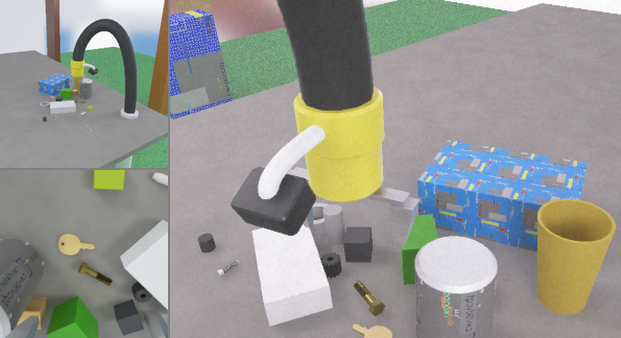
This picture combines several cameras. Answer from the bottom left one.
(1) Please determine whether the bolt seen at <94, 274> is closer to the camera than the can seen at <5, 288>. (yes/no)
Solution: No.
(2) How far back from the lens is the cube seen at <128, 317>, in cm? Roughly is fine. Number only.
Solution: 22
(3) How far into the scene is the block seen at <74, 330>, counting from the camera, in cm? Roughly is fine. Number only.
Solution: 20
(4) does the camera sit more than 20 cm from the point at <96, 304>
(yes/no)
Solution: Yes.
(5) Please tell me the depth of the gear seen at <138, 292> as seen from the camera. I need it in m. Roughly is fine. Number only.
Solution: 0.22
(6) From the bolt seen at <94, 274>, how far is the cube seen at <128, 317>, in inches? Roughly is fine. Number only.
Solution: 3
